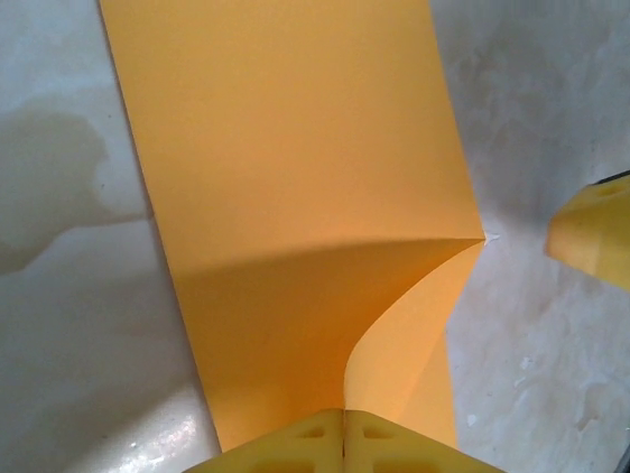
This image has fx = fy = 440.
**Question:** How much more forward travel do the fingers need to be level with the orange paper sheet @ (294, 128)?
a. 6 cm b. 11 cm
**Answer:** a.

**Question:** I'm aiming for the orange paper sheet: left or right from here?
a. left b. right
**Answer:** a.

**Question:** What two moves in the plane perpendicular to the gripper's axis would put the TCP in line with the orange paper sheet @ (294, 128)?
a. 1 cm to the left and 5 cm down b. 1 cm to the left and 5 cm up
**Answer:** b.

